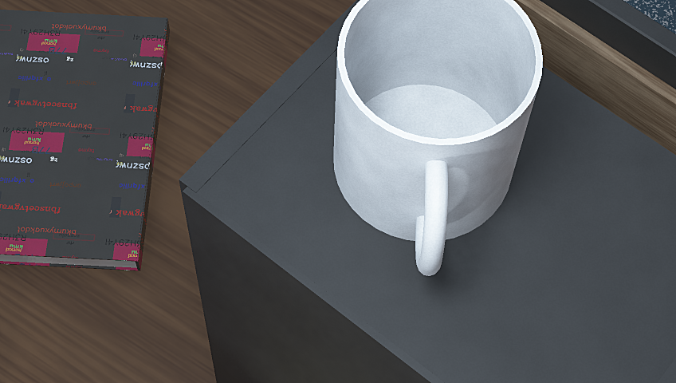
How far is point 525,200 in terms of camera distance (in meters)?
0.661

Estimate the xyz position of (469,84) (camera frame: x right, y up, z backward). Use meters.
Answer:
(0.066, 0.054, -0.671)

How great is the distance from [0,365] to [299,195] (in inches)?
15.30

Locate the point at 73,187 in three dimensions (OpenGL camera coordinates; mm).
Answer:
(-196, 3, -1000)

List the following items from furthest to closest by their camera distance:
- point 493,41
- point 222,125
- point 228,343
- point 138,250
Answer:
point 222,125 → point 138,250 → point 228,343 → point 493,41

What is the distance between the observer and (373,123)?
56.9 centimetres

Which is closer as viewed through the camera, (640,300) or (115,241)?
(640,300)

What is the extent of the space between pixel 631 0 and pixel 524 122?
1.416 metres

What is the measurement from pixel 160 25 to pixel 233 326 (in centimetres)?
36.3

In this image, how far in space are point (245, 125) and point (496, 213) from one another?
0.133 metres

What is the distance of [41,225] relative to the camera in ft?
3.233

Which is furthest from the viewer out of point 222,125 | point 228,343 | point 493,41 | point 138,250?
point 222,125

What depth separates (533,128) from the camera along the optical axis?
680mm

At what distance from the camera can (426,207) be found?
22.43 inches

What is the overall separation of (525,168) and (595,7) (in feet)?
0.393

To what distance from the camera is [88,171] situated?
1.006 metres

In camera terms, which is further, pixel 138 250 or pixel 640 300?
pixel 138 250

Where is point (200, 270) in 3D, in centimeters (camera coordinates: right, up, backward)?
(-7.6, -4.4, -74.2)

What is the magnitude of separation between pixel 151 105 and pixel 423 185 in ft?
1.561

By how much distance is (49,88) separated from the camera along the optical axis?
1038mm

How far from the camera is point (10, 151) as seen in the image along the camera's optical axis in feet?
3.323

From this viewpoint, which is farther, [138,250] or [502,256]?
[138,250]

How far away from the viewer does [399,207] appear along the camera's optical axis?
2.040ft
